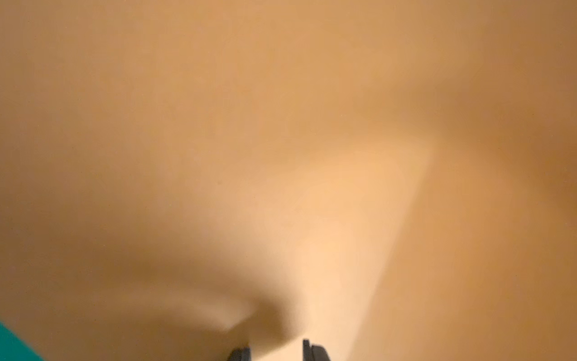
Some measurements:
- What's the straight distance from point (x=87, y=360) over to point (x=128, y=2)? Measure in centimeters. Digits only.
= 7.6
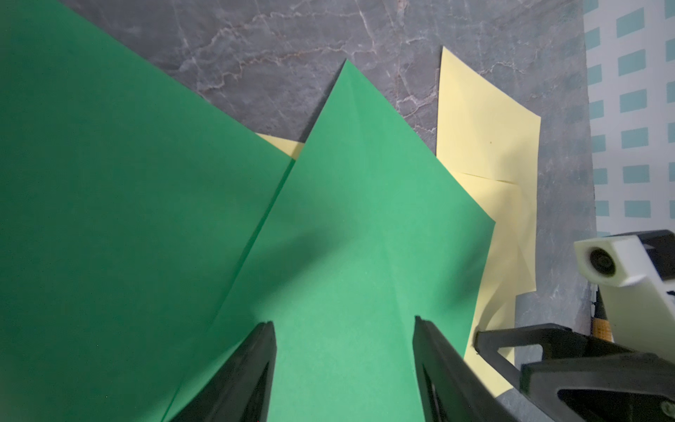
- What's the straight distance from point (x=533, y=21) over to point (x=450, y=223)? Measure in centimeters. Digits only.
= 27.2
